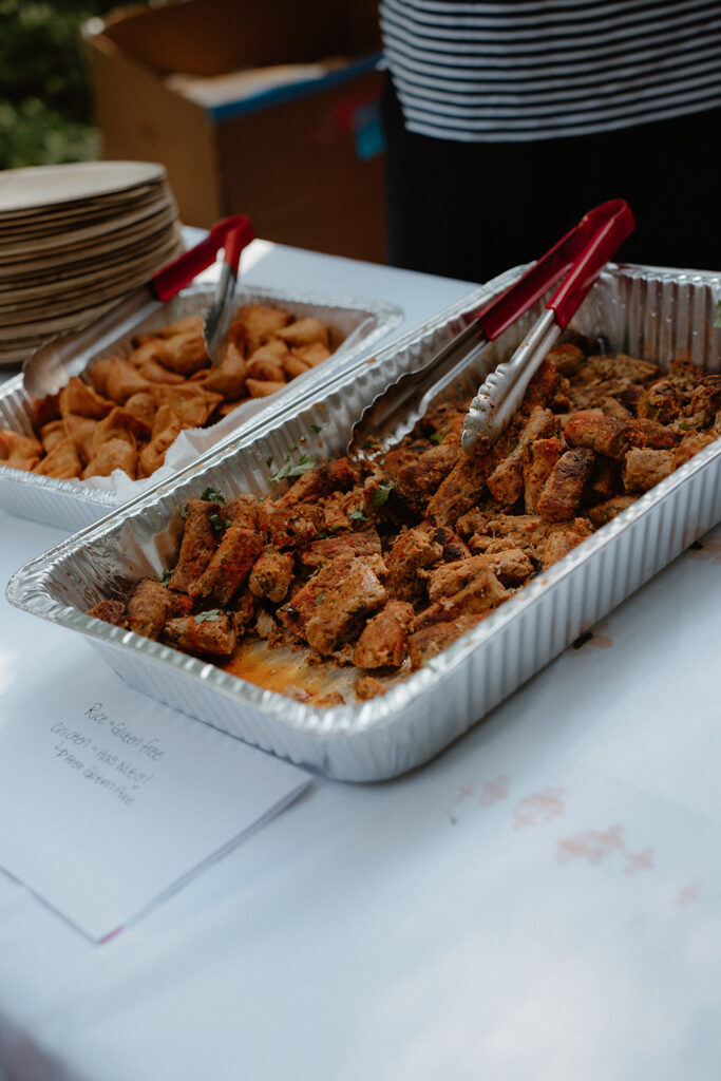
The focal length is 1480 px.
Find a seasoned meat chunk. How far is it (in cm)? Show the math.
Location: (322, 588)
Endpoints: (281, 621), (378, 555)
Size in pixels = √((378 - 281)² + (621 - 555)²) = 117 px
Real size ≈ 5.9 cm
Distance = focal length · real size / size in pixels = 1480 · 5.9 / 117 = 74.6 cm
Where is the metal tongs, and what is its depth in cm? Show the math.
Location: (493, 324)
Endpoints: (350, 454), (631, 214)
Size in pixels = √((631 - 350)² + (454 - 214)²) = 370 px
Real size ≈ 22.0 cm
Distance = focal length · real size / size in pixels = 1480 · 22.0 / 370 = 88.0 cm
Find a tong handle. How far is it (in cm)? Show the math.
Location: (556, 264)
Endpoints: (485, 333), (629, 209)
Size in pixels = √((629 - 485)² + (333 - 209)²) = 190 px
Real size ≈ 11.6 cm
Distance = focal length · real size / size in pixels = 1480 · 11.6 / 190 = 90.4 cm
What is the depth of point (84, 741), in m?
0.711
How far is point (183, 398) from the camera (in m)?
0.961
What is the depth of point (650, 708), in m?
0.687
